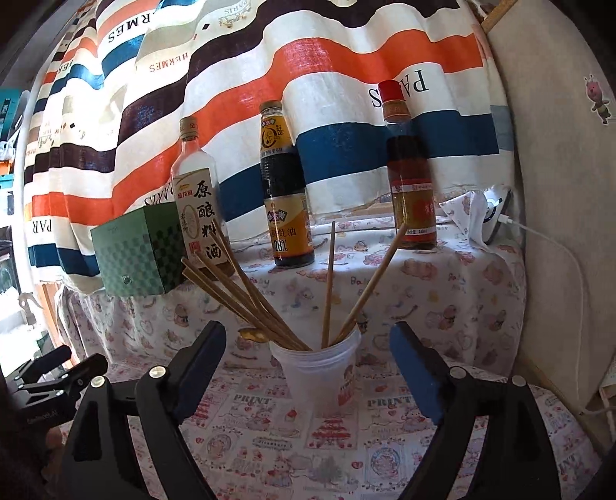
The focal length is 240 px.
Out of the print-cloth tabletop near (270, 454) and the surface at (224, 122), which is closer in?
The print-cloth tabletop near (270, 454)
Measure how far the surface at (238, 357) and the surface at (301, 99) are from each other. Measure in mm. A rough figure will do.
Approx. 375 millimetres
Could you figure out which of the surface at (378, 163) and the surface at (301, 99) is farther away?
The surface at (378, 163)
How far apart, point to point, are the surface at (371, 66) and the print-cloth tabletop near (270, 454) (mm)? A rough figure will do.
Approx. 542 millimetres
Roughly how far is the surface at (224, 122) from the surface at (378, 163) in the actual scene (mm)? A rough figure will do.
Approx. 244 millimetres
